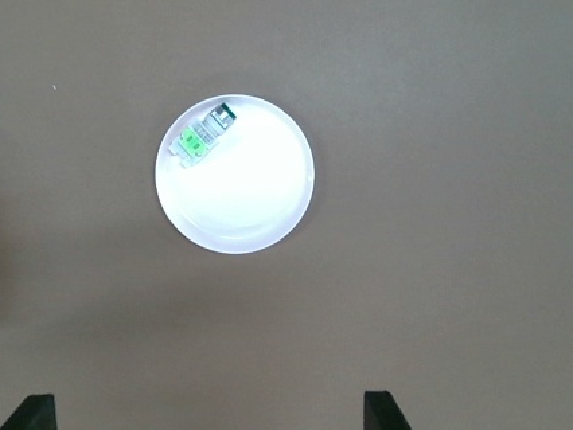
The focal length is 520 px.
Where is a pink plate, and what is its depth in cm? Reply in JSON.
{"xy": [256, 212], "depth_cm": 62.2}
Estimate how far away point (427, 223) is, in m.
0.62
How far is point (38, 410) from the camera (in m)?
0.14
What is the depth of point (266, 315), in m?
0.64
